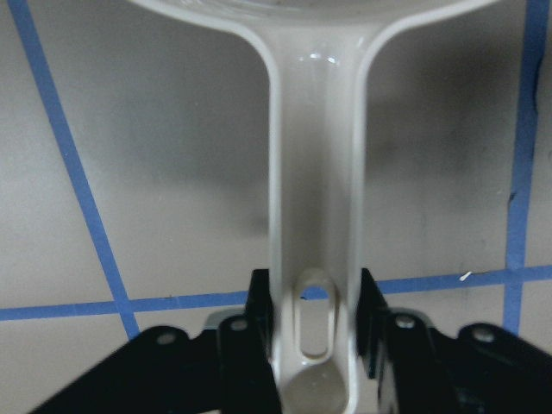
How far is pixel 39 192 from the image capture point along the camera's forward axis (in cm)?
24.1

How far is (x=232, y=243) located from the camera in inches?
9.54

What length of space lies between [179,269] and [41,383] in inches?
6.18

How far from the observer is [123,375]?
90mm

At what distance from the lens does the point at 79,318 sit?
0.901 ft

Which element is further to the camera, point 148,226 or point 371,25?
point 148,226

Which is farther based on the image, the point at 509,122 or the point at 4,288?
the point at 4,288

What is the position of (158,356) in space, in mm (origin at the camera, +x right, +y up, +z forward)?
(-29, -36, 96)

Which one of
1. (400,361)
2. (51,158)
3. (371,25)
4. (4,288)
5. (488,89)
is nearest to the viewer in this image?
(400,361)

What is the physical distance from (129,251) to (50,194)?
0.06 meters

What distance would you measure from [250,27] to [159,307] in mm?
190

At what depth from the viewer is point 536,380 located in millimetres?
89

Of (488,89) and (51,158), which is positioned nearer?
(488,89)

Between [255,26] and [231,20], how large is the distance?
11mm

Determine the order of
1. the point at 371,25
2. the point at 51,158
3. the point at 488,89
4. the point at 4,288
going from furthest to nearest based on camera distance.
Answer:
1. the point at 4,288
2. the point at 51,158
3. the point at 488,89
4. the point at 371,25

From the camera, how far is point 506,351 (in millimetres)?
98

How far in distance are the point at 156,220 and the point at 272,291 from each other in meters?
0.12

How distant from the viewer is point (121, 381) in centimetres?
8.8

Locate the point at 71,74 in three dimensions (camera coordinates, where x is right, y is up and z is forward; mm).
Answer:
(-112, 71, 214)

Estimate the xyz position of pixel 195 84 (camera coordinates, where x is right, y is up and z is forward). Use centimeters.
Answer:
(-4.5, 6.4, 21.1)

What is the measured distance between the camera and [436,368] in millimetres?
88

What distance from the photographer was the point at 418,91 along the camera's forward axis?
202 mm

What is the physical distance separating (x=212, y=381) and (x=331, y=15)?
5.31 inches
